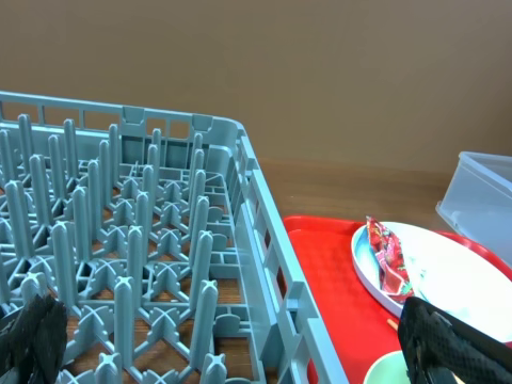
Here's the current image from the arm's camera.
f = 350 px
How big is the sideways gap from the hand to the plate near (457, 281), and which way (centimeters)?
26.2 centimeters right.

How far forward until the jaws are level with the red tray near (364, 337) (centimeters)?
15.3 centimeters.

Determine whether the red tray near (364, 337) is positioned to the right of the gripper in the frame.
Yes.

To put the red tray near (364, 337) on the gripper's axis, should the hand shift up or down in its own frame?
Down.

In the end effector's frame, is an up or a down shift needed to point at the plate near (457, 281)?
Down.

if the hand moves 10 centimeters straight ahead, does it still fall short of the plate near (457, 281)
Yes.

